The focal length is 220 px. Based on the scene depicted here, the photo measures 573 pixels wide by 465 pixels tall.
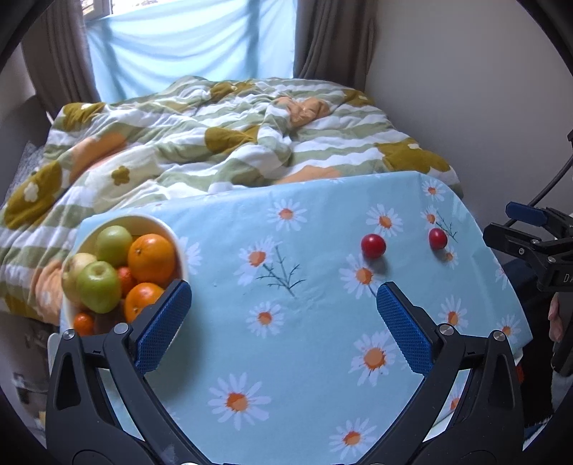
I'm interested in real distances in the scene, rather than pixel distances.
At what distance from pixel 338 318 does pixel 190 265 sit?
0.605 feet

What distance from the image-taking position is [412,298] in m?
0.237

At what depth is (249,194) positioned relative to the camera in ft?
1.044

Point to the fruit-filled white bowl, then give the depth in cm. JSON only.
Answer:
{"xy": [172, 236], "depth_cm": 22.9}

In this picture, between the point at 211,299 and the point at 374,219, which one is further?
the point at 374,219

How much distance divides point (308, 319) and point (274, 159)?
1.445 ft

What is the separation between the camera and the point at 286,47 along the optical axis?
1.105 meters

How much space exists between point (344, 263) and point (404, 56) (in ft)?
3.644

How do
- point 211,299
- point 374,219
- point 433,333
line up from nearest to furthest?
point 433,333
point 211,299
point 374,219

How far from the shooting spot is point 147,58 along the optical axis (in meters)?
0.875

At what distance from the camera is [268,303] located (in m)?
0.230

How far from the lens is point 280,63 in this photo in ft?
3.916

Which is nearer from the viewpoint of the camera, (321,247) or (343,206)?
(321,247)

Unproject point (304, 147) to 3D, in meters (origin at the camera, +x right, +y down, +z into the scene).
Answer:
(0.066, -0.239, 0.707)

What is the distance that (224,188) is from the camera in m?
0.467

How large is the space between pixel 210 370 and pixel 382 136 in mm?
821

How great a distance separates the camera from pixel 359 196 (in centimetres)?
33.0

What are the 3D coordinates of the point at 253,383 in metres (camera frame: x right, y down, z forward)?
(-0.032, 0.167, 0.176)
